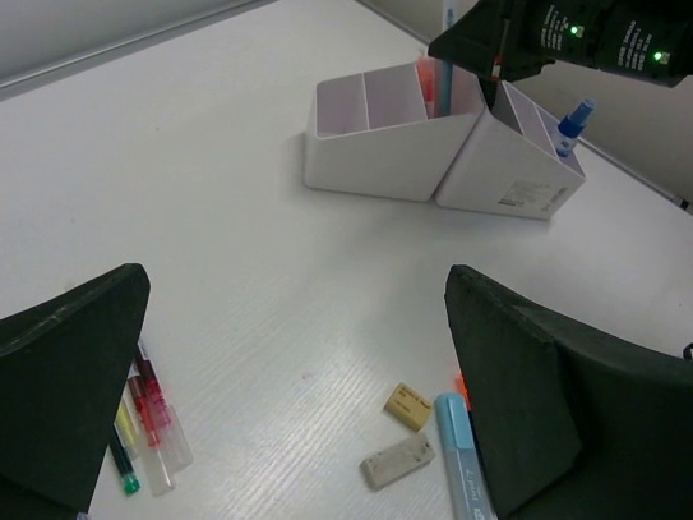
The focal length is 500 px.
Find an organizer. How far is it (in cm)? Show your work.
Pixel: (374, 143)
Endpoints: (389, 196), (401, 65)
Size in the image = sqrt((401 - 389)^2 + (196 - 65)^2) = 132 px
True size: about 13.6 cm
Distance = focal length * true size / size in the image = 500 * 13.6 / 132 = 51.5 cm
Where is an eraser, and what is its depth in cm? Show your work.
Pixel: (407, 405)
Endpoints: (392, 394), (426, 421)
Size in the image = sqrt((426 - 392)^2 + (421 - 394)^2) = 43 px
True size: about 3.2 cm
Distance = focal length * true size / size in the image = 500 * 3.2 / 43 = 37.2 cm
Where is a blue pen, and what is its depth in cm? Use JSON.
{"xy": [470, 500], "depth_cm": 35.5}
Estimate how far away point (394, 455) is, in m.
0.37
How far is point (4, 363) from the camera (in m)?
0.08
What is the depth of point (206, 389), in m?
0.38
